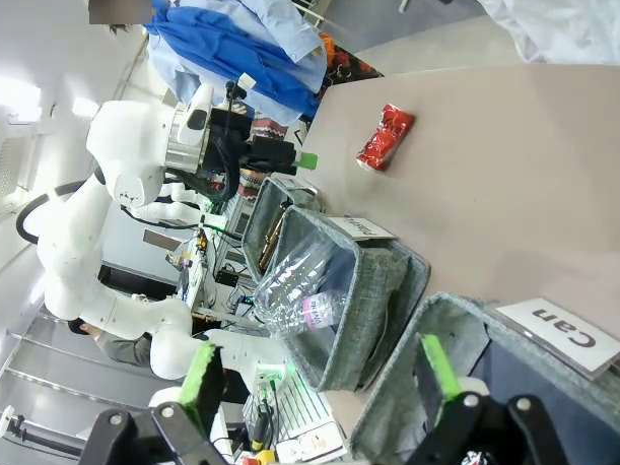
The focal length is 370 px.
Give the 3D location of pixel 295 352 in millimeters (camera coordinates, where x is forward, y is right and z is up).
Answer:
(577, -23, -196)

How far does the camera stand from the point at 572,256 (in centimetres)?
28.8

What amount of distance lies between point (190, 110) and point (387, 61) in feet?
7.956

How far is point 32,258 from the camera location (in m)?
3.639

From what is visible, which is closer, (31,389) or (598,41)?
(598,41)

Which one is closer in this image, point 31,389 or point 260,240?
point 260,240

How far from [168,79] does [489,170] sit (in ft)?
3.950

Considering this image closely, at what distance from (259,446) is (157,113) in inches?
38.70

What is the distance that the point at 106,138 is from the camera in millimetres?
450

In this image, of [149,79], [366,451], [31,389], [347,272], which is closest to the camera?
[366,451]

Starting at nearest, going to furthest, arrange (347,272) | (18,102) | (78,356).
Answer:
(347,272)
(18,102)
(78,356)

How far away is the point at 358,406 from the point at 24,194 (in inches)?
159.58

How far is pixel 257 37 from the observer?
1038 millimetres

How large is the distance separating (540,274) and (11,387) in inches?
186.16

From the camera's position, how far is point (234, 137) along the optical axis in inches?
20.12

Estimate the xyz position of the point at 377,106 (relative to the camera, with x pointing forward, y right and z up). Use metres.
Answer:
(0.732, 0.142, 0.266)

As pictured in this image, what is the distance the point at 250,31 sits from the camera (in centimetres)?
102.9

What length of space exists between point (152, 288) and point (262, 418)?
5400 millimetres

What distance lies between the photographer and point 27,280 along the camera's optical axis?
11.756 feet

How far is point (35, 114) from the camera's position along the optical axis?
97.43 inches

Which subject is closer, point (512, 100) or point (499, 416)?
point (499, 416)

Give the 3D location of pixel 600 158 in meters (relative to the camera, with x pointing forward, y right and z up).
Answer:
(0.279, 0.289, 0.075)

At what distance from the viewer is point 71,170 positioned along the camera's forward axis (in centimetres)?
407.7
